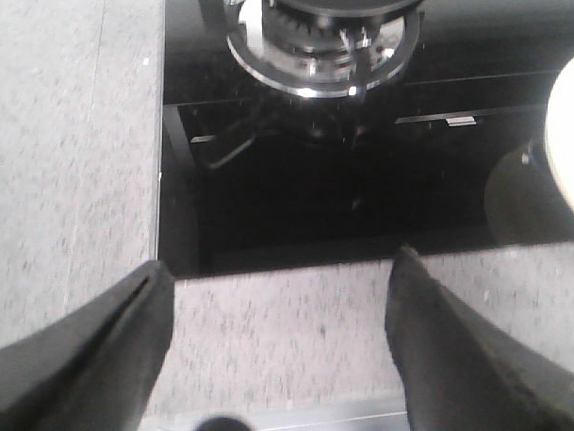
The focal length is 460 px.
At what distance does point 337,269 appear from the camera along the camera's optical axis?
324 millimetres

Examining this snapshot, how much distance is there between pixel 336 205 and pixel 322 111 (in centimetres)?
8.9

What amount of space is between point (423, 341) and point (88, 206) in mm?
309

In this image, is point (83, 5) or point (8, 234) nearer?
point (8, 234)

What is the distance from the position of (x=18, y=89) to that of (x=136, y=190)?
0.156 m

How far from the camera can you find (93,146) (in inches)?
14.75

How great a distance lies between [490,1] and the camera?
0.438 metres

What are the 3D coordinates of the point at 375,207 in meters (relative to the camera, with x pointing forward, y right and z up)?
(0.343, 0.066, 0.006)

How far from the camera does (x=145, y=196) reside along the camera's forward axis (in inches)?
13.90

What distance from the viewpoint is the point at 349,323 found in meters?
0.308

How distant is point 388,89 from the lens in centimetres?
39.4

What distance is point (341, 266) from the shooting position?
1.067 ft

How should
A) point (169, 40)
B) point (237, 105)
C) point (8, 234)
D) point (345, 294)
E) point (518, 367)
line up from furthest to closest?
point (169, 40) > point (237, 105) > point (8, 234) > point (345, 294) > point (518, 367)

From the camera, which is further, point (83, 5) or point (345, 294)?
point (83, 5)

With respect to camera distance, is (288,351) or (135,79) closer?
(288,351)

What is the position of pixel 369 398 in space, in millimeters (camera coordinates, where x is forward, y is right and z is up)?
(288, 50, -111)

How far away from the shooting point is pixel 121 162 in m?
0.367

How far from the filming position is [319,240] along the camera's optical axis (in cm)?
33.2

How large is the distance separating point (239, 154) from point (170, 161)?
5.5 centimetres

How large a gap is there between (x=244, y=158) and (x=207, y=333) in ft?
0.445

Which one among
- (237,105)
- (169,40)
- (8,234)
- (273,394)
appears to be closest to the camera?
(273,394)

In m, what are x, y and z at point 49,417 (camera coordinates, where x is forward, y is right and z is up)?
(0.065, -0.032, -0.027)

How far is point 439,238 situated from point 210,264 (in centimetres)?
16.3
